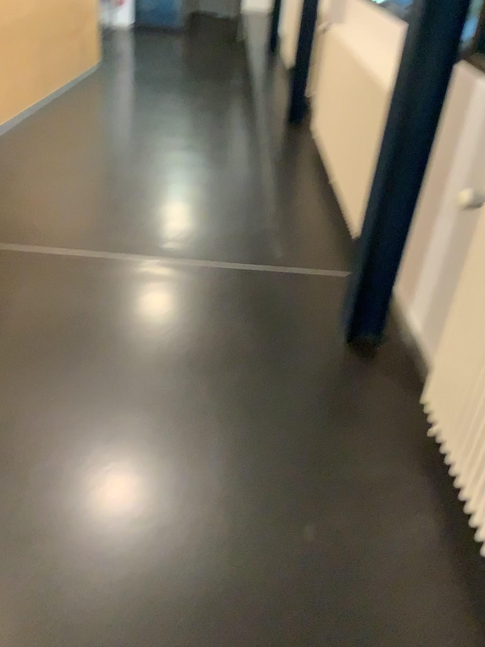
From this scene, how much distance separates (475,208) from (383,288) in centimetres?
68

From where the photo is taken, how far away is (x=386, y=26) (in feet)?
10.3

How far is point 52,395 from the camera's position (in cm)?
213

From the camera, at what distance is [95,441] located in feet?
6.44

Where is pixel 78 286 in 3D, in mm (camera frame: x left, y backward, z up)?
(739, -2750, 169)

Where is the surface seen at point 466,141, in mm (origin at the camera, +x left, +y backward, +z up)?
(-749, -2024, 606)

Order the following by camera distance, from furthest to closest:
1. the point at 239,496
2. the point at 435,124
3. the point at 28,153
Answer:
the point at 28,153 > the point at 435,124 > the point at 239,496

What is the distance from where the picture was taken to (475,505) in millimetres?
1624

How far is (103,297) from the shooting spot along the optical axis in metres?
2.69

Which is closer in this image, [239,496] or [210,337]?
[239,496]

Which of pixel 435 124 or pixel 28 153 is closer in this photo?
pixel 435 124

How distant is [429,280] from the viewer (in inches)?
90.2

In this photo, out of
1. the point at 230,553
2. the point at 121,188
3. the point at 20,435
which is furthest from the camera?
the point at 121,188

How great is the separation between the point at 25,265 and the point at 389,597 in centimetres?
212

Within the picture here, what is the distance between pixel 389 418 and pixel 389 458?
202 millimetres

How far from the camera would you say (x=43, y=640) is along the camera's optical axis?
4.70 ft

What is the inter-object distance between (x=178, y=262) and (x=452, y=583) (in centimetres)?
190

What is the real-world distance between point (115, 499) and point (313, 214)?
2351mm

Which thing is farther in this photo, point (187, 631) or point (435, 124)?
point (435, 124)

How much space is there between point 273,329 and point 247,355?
229 mm

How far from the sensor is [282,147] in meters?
4.76

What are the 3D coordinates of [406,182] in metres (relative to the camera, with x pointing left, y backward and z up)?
(-0.60, -2.23, 0.52)

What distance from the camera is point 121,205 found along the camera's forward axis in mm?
3643
